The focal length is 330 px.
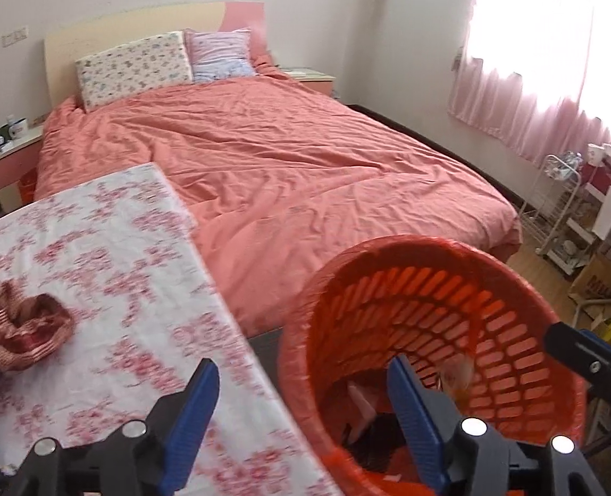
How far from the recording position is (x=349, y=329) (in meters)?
0.352

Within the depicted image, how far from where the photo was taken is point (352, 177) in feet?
3.059

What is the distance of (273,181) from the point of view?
0.877 m

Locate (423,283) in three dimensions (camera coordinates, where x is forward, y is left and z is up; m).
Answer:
(0.346, -0.130, -0.037)

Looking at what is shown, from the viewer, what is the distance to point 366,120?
4.592 ft

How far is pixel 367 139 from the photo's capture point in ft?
3.985

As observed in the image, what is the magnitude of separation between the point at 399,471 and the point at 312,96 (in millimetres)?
1706

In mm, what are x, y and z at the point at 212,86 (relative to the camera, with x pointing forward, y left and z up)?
(1662, 520, 938)

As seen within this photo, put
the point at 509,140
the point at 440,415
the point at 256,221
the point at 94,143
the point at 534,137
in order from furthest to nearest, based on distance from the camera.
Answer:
the point at 509,140, the point at 534,137, the point at 94,143, the point at 256,221, the point at 440,415

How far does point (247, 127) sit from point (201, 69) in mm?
920

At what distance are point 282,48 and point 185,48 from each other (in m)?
0.878

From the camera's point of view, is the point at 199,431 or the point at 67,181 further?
the point at 67,181

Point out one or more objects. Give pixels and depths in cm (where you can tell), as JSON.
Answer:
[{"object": "orange slotted waste basket", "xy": [413, 246], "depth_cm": 31.6}, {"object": "floral tablecloth", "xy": [120, 257], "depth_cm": 25.3}, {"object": "red patterned cloth", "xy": [14, 329]}, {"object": "salmon cover", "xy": [281, 162], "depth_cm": 99.5}]

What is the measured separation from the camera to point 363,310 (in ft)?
1.135

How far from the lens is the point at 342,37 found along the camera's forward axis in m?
2.465

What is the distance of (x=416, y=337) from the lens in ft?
1.287

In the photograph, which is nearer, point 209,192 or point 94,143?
point 209,192

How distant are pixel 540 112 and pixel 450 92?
2.563 feet
